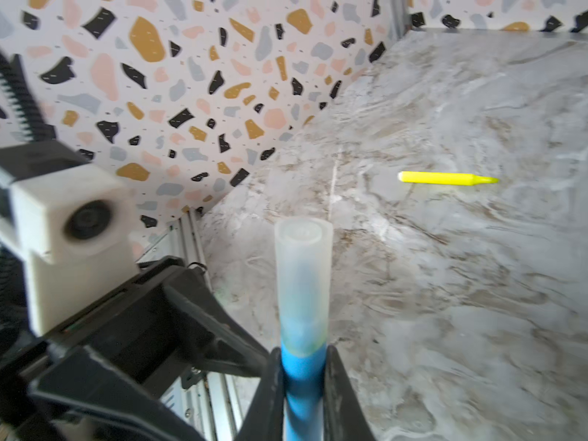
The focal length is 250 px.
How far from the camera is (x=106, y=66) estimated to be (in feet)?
1.562

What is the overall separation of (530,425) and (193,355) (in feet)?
0.898

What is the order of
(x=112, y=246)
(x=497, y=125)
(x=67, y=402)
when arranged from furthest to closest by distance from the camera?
(x=497, y=125) > (x=112, y=246) > (x=67, y=402)

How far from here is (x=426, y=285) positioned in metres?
0.290

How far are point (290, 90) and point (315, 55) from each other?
0.098 m

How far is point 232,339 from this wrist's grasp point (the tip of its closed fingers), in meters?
0.057

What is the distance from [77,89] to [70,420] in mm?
565

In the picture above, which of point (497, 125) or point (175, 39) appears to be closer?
point (497, 125)

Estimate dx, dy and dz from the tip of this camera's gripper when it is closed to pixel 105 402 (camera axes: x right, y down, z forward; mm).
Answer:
(-80, 20, 11)

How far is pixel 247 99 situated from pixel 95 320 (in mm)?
568

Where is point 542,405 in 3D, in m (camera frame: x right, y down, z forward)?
(0.207, 0.144, 0.198)

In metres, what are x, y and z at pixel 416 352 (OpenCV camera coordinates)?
(0.132, 0.133, 0.261)

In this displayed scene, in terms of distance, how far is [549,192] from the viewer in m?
0.274

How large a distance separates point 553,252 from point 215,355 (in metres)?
0.333

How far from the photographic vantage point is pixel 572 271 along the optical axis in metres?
0.230

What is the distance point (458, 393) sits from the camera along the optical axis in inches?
8.99

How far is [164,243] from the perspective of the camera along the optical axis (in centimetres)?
64.7

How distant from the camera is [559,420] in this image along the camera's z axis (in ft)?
0.623

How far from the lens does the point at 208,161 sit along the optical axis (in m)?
0.636

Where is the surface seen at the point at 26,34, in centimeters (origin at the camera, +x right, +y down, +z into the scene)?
(-43.6, -28.5, 42.0)

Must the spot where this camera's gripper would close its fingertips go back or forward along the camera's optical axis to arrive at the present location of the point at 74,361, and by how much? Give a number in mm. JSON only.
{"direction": "forward", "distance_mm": 20}

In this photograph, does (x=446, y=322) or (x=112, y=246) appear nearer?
(x=112, y=246)

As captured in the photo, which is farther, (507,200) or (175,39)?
(175,39)

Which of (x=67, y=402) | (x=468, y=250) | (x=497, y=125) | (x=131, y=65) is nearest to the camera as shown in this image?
(x=67, y=402)

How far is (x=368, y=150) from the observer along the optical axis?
1.502 ft

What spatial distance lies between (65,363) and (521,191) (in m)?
0.428

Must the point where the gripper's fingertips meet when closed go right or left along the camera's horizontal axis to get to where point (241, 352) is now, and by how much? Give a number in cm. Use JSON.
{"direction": "left", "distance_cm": 3.1}
